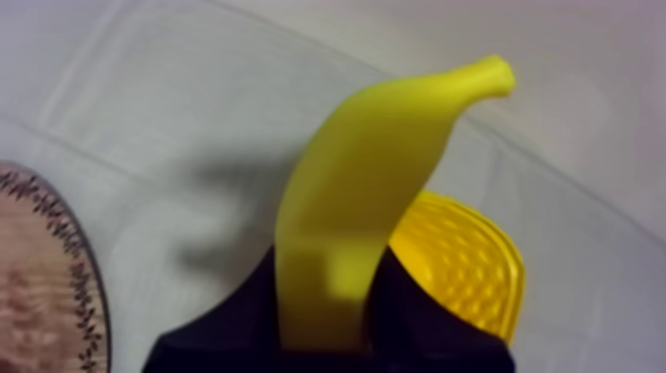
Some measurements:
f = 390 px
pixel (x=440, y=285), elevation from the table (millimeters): 16
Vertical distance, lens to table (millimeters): 339
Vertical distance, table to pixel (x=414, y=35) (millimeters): 52
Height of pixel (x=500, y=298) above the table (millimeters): 84
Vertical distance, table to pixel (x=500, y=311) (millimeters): 87
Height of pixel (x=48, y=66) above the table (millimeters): 0
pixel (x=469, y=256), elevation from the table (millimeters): 59
